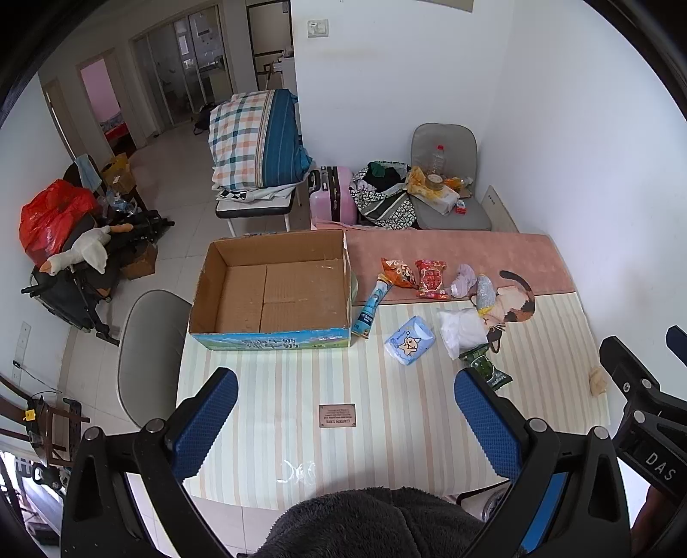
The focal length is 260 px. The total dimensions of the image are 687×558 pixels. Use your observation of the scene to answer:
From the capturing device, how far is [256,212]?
1.235 m

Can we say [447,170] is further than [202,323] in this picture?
Yes

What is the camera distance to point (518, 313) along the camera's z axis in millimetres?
587

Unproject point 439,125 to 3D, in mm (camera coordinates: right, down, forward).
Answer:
(467, -818, 1054)

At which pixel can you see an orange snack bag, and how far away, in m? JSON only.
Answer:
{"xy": [397, 271], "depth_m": 0.614}

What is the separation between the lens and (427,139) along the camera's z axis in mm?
1104

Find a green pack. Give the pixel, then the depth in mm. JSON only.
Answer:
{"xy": [485, 367], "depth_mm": 479}

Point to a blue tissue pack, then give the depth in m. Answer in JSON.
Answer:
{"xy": [409, 340], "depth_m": 0.533}

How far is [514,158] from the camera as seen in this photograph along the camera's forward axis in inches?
34.15

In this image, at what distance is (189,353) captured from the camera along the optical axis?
0.548m

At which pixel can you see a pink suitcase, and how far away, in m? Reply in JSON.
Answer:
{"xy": [333, 195], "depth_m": 1.168}

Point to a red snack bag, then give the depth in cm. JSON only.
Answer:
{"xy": [432, 279], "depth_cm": 60.9}

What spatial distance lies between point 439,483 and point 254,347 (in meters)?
0.483

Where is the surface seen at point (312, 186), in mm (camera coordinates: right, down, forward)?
(-158, -511, 1204)

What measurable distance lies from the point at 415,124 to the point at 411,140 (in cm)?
9.9

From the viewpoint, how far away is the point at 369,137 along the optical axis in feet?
3.827

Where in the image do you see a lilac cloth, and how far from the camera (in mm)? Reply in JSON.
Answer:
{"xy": [466, 280], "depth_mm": 596}

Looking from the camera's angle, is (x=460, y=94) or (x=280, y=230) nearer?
(x=460, y=94)

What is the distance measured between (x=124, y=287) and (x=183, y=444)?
2.180 m

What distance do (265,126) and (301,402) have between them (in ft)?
3.969

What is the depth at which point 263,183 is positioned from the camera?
3.875 feet

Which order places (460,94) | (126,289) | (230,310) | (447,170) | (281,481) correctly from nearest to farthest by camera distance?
1. (281,481)
2. (230,310)
3. (460,94)
4. (447,170)
5. (126,289)

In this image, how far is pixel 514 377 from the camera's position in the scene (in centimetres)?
50.2
